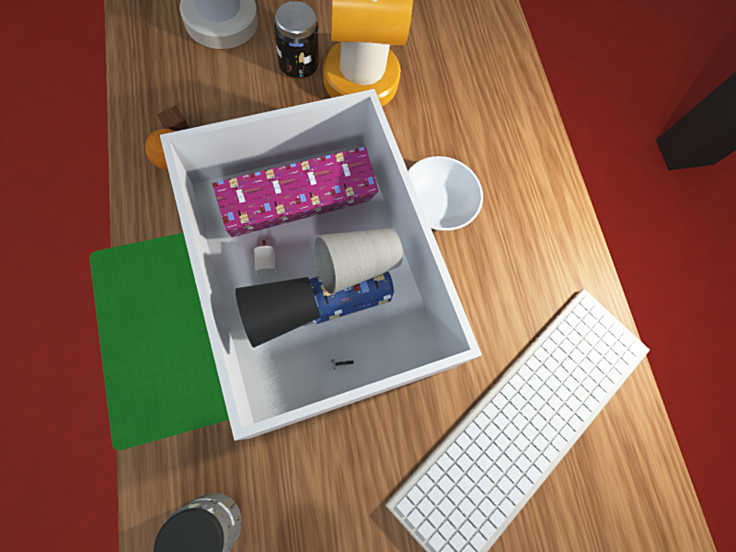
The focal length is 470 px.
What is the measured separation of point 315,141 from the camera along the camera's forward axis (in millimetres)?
725

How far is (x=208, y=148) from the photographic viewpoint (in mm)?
657

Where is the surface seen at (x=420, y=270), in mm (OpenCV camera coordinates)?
(76, -7, 669)

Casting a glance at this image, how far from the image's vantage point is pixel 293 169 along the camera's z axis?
2.132 feet

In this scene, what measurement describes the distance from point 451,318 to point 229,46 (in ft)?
1.98

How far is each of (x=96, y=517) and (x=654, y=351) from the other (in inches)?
72.67

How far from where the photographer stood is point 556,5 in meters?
2.11

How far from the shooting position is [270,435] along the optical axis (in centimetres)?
62.5

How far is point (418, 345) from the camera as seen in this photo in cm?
68.0

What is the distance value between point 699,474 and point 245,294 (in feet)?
5.51

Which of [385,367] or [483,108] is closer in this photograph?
[385,367]

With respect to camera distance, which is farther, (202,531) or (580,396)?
(580,396)

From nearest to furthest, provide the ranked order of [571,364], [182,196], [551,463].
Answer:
[182,196] < [551,463] < [571,364]

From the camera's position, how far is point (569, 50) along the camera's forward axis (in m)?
2.03

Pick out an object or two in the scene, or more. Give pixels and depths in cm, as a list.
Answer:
- jar (296, 39): 72.6 cm
- block (173, 120): 72.3 cm
- plug (264, 259): 66.1 cm
- box (295, 191): 64.9 cm

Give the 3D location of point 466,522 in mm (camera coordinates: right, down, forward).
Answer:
(127, 316, 601)

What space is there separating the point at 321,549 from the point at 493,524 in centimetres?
22.3

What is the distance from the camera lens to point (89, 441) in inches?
54.19
